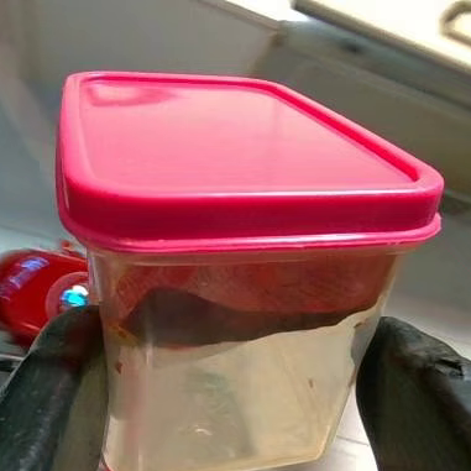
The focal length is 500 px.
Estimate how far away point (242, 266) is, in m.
0.074
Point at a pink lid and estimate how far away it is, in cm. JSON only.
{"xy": [174, 130], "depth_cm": 10.2}
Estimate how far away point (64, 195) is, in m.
0.071
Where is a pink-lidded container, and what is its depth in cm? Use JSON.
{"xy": [245, 221], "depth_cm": 6.8}
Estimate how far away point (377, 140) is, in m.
0.099
